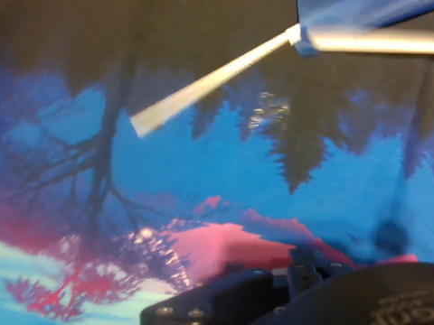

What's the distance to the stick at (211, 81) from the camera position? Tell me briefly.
That's 33.1 cm.
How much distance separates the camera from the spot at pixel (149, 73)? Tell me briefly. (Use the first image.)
Around 33.7 cm.
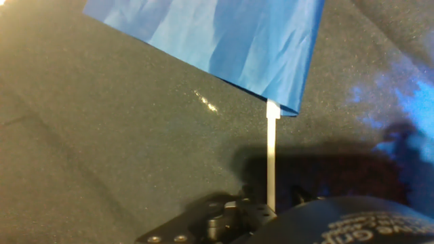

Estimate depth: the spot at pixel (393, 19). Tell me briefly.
Approximately 22.6 cm.
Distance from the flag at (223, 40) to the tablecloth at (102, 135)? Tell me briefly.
About 11.3 cm.
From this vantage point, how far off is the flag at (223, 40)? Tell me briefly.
22.3 cm or so.
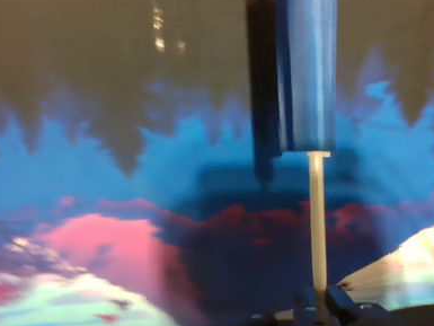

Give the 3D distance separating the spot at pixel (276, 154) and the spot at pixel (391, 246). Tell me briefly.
Just about 15.3 cm.
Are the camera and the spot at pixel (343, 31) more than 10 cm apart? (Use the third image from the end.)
Yes.
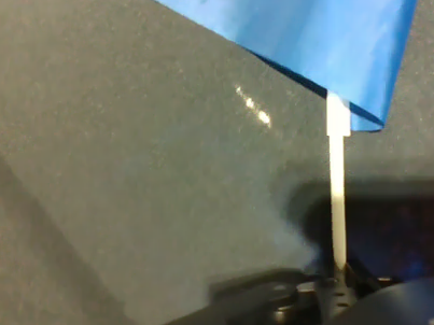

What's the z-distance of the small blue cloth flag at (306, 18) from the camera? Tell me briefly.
19.8 cm.
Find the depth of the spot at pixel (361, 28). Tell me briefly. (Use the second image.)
It's about 22.6 cm away.
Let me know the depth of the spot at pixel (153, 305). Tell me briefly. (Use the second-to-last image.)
Roughly 50.6 cm from the viewpoint.
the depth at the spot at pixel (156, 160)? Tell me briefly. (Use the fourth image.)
Depth: 21.8 cm.
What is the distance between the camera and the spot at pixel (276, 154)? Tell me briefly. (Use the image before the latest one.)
I'd say 49.1 cm.
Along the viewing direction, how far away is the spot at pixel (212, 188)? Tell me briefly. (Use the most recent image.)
21.5 cm or so.
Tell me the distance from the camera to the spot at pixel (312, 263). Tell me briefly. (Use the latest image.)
About 21.1 cm from the camera.
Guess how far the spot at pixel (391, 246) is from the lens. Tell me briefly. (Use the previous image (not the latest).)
Estimated at 51.1 cm.
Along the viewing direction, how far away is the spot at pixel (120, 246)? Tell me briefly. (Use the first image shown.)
The depth is 33.2 cm.
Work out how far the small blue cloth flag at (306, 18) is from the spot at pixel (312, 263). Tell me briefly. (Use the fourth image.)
Best guess: 10.5 cm.
